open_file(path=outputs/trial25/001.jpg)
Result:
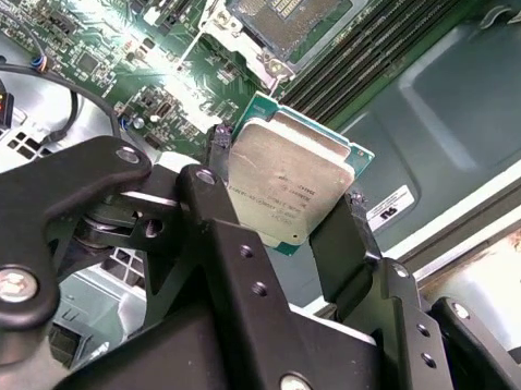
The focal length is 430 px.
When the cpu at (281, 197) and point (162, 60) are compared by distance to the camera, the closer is the cpu at (281, 197).
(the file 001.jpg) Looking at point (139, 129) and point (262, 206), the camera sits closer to point (262, 206).
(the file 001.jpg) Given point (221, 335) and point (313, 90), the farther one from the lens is point (313, 90).
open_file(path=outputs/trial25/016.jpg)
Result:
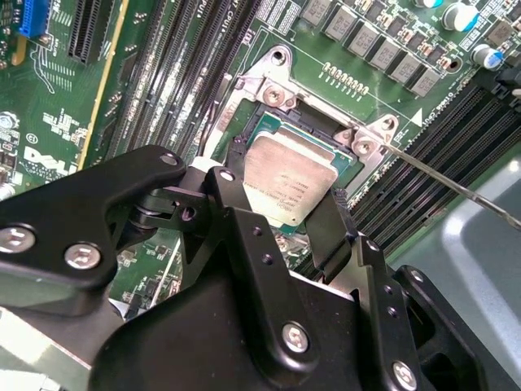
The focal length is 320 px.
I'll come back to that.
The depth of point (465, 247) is 15.9 cm.
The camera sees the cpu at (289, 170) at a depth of 14.7 cm.
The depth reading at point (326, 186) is 15.2 cm.
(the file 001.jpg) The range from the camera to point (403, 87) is 29.4 cm.
